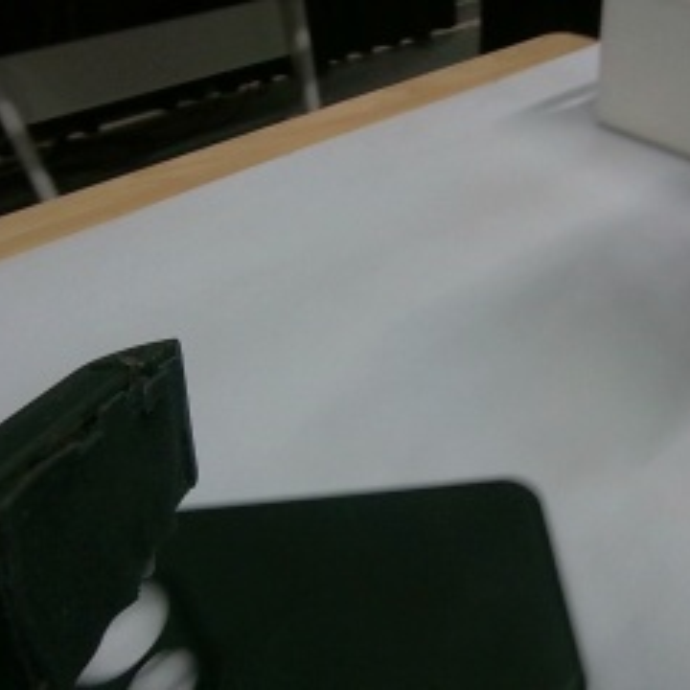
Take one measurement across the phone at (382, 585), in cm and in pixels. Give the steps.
Real span ≈ 11.9 cm
Opposite edges: (165, 585), (559, 585)
Apparent span = 559 − 165 = 394 px
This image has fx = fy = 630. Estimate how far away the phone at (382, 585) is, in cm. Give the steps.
Distance = focal length × real span / apparent span = 630 × 11.9 / 394 = 19.0 cm
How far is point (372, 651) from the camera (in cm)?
17.2
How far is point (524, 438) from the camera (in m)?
0.240
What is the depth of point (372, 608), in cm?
18.1
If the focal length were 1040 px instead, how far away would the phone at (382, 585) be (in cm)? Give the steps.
Distance = focal length × real span / apparent span = 1040 × 11.9 / 394 = 31.4 cm
